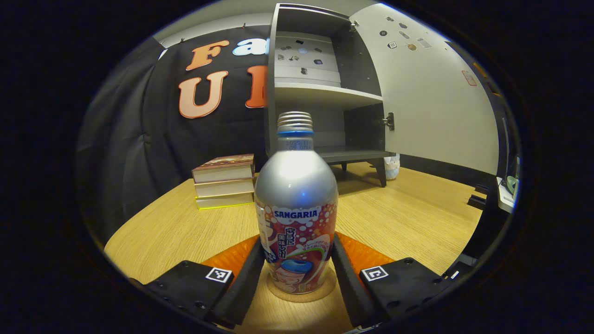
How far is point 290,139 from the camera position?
101 millimetres

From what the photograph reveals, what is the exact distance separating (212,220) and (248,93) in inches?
26.88

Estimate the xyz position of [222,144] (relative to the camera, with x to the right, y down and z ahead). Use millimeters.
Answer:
(-375, -146, 691)

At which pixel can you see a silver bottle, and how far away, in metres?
[296, 204], 0.087 metres

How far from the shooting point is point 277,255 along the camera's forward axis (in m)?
0.096

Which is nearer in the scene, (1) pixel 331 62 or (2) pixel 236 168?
(2) pixel 236 168

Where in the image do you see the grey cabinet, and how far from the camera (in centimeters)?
(325,93), 34.3 centimeters

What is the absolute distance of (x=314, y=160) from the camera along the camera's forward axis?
10.2cm

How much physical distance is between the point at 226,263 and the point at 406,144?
45.0 centimetres

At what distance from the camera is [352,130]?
56.7 centimetres

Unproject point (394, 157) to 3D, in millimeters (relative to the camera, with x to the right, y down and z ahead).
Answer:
(344, -46, 436)

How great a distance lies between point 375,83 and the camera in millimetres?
380

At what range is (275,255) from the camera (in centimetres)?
9.7

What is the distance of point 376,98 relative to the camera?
0.354m

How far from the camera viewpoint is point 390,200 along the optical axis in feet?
1.144

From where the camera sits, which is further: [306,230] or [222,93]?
[222,93]

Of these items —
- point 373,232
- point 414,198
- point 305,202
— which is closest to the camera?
point 305,202

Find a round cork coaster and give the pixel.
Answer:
[320, 293]

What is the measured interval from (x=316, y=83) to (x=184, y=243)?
2.546ft

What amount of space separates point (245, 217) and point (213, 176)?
0.500ft
